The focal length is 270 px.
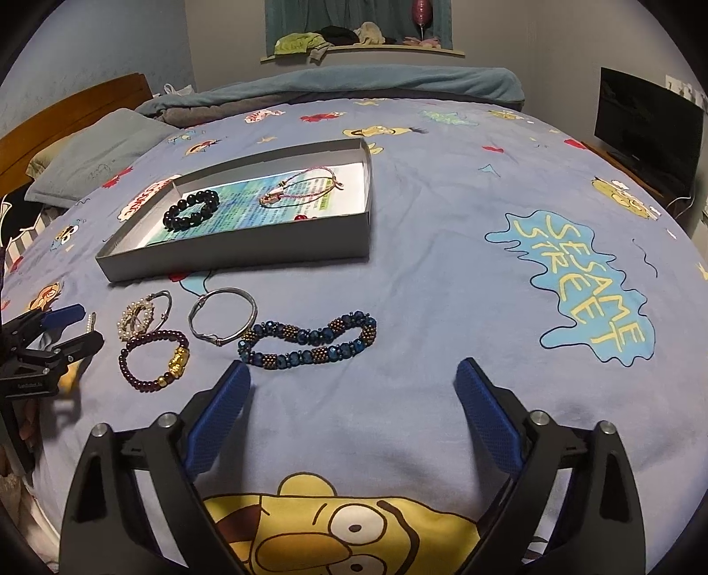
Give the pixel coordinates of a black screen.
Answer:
(646, 128)

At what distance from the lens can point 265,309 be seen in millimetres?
164

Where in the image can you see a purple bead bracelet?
(152, 361)

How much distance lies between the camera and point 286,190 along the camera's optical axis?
0.286 m

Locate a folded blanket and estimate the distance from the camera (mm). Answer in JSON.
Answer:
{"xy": [354, 84], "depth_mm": 860}

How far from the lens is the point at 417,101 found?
0.764m

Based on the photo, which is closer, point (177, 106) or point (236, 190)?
point (236, 190)

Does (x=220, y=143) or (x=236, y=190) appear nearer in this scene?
(x=236, y=190)

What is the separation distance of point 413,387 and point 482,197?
0.683 ft

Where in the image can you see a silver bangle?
[221,320]

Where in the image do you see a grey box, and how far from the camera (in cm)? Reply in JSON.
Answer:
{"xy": [248, 259], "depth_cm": 19.1}

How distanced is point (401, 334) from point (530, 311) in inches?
3.27

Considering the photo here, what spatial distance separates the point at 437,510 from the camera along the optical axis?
0.077 meters

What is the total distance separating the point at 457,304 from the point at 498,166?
0.868 ft

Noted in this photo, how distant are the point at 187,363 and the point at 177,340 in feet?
0.078

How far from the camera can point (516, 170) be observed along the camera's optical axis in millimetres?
291

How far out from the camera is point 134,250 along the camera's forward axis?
0.183 metres

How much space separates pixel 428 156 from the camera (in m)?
0.329

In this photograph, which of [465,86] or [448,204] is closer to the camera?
[448,204]

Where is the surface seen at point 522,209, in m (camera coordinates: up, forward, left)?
(0.078, 0.217, -0.166)

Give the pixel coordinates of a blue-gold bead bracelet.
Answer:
(309, 340)

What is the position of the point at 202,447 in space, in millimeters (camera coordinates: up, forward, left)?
(-47, 62, 44)

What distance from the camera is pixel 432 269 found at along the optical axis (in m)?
0.172
